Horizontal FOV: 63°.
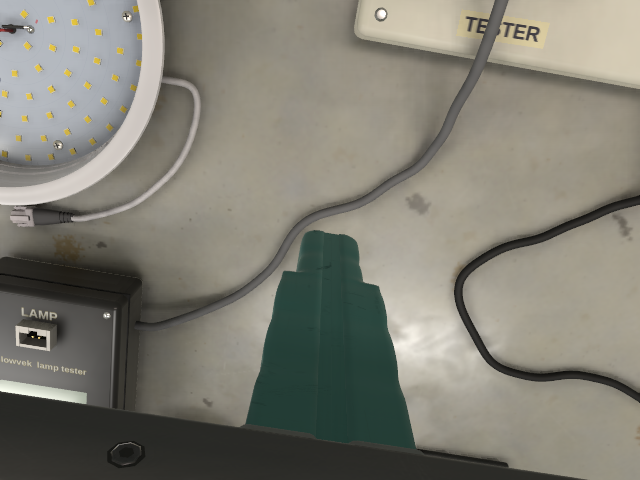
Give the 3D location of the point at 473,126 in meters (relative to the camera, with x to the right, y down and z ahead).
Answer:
(0.085, -0.063, 0.289)

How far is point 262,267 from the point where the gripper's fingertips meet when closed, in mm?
119

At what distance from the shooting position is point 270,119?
0.952 feet

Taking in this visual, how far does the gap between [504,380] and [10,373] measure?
305 millimetres

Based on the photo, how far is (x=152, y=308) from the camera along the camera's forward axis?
332 mm

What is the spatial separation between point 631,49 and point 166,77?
22.8 cm

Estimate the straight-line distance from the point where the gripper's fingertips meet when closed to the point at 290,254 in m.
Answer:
0.111

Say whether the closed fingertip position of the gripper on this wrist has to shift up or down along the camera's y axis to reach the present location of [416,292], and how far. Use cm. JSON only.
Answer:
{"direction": "down", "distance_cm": 2.5}

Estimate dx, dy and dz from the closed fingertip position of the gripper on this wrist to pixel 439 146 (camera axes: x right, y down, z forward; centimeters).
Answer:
(6.1, -5.8, 6.8)

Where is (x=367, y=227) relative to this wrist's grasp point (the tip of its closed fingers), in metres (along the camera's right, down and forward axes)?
(0.026, -0.016, 0.102)

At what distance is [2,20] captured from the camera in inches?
10.23

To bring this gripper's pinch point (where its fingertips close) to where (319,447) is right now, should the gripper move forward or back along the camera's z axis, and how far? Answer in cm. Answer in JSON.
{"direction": "back", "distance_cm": 13.3}

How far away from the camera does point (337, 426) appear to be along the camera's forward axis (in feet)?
0.318

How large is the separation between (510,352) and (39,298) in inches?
11.22

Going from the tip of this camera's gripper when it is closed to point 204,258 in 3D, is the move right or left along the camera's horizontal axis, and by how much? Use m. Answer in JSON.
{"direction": "left", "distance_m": 0.074}

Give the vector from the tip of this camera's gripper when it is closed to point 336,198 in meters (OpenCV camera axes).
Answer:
(0.007, -0.033, 0.096)

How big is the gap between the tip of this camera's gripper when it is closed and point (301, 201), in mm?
103

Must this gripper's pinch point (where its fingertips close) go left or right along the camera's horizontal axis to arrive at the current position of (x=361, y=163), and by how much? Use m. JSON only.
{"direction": "right", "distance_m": 0.021}

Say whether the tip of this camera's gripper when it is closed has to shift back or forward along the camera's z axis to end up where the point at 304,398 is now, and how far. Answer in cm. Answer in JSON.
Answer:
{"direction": "back", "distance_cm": 10.7}

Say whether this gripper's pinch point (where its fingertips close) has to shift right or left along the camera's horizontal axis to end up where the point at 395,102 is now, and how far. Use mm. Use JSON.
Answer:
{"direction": "right", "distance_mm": 39}
